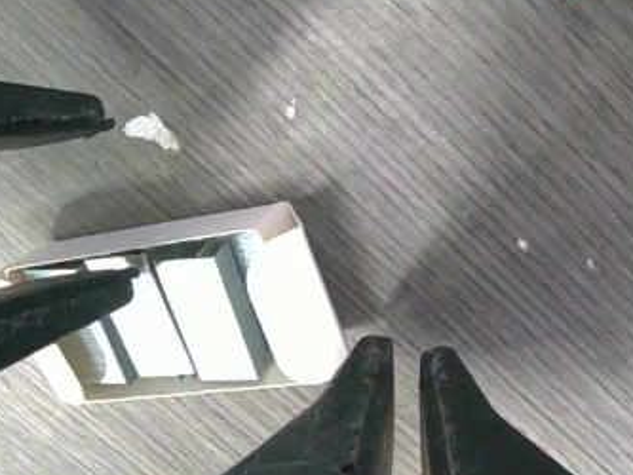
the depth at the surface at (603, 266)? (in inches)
About 5.3in.
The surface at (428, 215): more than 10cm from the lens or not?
Yes.
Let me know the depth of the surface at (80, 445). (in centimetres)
It's about 20.0cm away.
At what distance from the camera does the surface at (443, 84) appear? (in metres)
Somewhere near 0.127m.
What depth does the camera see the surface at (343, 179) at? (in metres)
Somewhere near 0.141m.
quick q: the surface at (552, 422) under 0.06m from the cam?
No.
